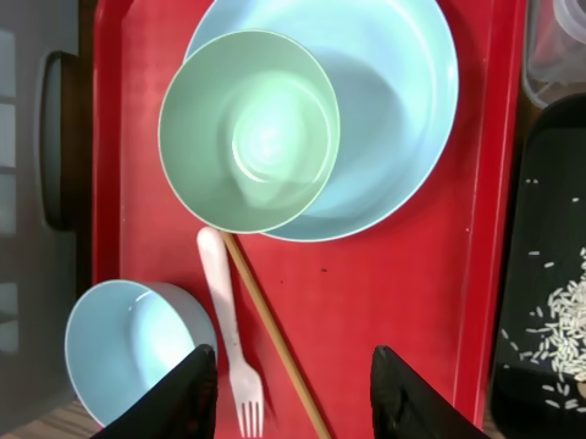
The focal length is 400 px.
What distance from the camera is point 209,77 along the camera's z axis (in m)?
0.259

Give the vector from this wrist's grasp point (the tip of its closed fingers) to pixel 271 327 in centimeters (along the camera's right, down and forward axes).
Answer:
(-1.5, 4.4, 19.4)

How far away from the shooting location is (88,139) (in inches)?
13.27

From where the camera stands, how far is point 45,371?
336mm

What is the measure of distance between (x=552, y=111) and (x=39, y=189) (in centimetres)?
35.9

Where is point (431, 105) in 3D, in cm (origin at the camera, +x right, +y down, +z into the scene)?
(8.3, -6.9, 23.7)

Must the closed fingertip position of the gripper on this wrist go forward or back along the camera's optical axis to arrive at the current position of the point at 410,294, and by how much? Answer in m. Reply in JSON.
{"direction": "forward", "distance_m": 0.164}

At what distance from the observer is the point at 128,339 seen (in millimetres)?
331

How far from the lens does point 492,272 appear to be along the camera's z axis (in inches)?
8.55

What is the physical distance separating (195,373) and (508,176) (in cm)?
20.1

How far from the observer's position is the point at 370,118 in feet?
0.840

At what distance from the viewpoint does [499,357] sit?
244 millimetres

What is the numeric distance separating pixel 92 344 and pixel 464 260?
28.1cm

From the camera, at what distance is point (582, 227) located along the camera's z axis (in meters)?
0.225

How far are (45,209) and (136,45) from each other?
0.153 m

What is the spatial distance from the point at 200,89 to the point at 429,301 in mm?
204

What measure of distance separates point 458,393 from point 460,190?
0.130m

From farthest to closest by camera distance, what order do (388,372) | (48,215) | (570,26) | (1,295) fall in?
(48,215) → (1,295) → (570,26) → (388,372)

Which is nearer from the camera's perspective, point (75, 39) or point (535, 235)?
point (535, 235)

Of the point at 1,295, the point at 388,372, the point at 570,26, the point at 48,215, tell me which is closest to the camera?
the point at 388,372

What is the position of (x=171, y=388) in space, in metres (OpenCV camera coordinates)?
(-0.021, 0.030, 0.070)

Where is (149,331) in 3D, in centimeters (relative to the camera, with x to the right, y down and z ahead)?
(-11.9, 9.3, 32.8)

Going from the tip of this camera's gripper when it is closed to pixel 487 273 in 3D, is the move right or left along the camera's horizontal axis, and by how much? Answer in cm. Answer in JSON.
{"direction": "right", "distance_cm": 11.1}

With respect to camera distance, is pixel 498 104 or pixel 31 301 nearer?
pixel 498 104

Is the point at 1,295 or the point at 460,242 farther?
the point at 1,295

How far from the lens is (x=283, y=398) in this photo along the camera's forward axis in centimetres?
29.5

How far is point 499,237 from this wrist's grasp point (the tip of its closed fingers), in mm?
165
